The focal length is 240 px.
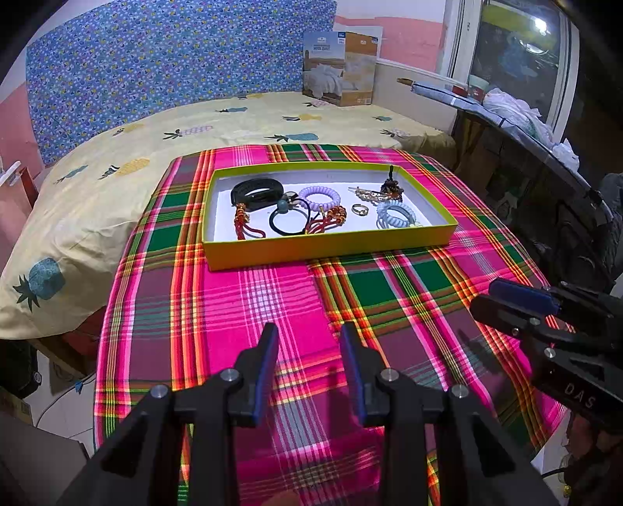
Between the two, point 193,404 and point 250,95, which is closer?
point 193,404

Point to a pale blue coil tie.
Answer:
[396, 214]

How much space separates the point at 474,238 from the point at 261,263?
29.7cm

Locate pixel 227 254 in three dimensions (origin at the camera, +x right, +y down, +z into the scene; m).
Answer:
(-0.068, -0.011, 0.194)

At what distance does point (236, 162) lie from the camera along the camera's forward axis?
1.186 feet

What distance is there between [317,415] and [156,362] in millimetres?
122

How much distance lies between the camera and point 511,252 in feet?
0.925

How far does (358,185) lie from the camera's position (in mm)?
337

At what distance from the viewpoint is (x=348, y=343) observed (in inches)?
4.00

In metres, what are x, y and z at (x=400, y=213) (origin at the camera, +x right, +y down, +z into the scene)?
(0.121, -0.072, 0.294)

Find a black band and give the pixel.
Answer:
[255, 191]

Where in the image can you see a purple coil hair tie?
[320,197]

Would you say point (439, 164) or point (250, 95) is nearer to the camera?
point (439, 164)

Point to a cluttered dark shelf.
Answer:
(513, 175)

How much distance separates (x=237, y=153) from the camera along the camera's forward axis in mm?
383

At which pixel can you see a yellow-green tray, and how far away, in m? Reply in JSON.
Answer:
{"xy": [323, 249], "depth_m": 0.218}

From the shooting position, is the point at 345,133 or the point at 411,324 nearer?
the point at 411,324

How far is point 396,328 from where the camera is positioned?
18.5 centimetres

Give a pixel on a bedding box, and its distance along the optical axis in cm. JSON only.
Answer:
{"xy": [341, 68], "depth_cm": 102.3}

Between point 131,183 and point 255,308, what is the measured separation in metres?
0.528

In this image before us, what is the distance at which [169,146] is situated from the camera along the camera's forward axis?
608 millimetres

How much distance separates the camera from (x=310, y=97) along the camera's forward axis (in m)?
1.287

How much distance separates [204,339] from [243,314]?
0.037 metres
